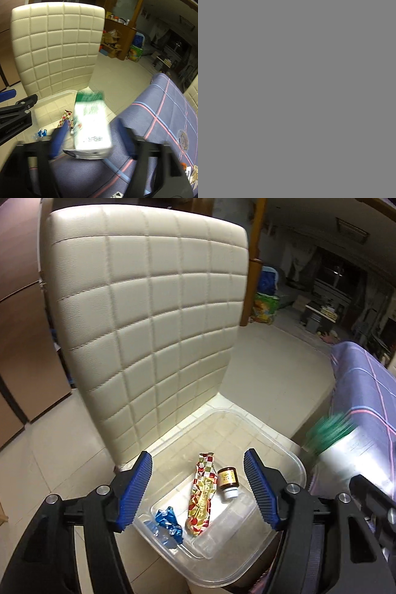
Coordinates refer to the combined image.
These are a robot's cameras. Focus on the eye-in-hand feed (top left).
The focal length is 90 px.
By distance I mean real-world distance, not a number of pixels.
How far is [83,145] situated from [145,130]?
149 mm

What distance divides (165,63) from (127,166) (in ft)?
10.897

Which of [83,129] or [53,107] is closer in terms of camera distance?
[83,129]

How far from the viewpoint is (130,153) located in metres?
0.067

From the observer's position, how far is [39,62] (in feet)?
0.913

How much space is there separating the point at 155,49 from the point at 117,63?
11.886ft

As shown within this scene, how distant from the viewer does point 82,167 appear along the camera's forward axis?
0.111 metres

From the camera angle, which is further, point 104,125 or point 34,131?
point 34,131

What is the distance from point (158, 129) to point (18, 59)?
45.7 centimetres

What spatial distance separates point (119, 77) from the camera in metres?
1.634

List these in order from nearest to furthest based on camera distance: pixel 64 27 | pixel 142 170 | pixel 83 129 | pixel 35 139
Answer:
pixel 142 170
pixel 83 129
pixel 64 27
pixel 35 139

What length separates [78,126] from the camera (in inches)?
4.01

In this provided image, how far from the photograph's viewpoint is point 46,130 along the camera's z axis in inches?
14.67

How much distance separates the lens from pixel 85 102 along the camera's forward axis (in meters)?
0.125

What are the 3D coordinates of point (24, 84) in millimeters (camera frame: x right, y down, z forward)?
(-296, -57, 286)

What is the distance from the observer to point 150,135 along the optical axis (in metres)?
0.173

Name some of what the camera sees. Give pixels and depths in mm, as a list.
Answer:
- green-and-white milk carton [93, 126]: 102 mm
- purple checked cloth [161, 114]: 225 mm

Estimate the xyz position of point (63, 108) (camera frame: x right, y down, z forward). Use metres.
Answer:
(-0.192, 0.052, 0.490)
